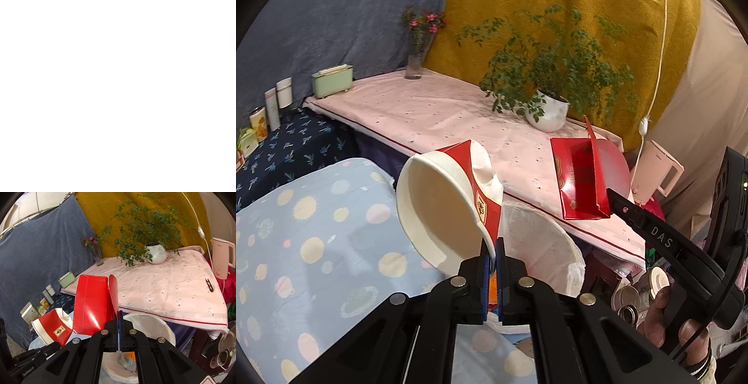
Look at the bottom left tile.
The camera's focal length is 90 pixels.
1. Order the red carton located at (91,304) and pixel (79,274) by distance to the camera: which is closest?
The red carton located at (91,304)
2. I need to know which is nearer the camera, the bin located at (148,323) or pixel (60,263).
The bin located at (148,323)
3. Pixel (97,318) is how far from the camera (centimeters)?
11.1 cm
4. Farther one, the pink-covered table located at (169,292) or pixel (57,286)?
Pixel (57,286)
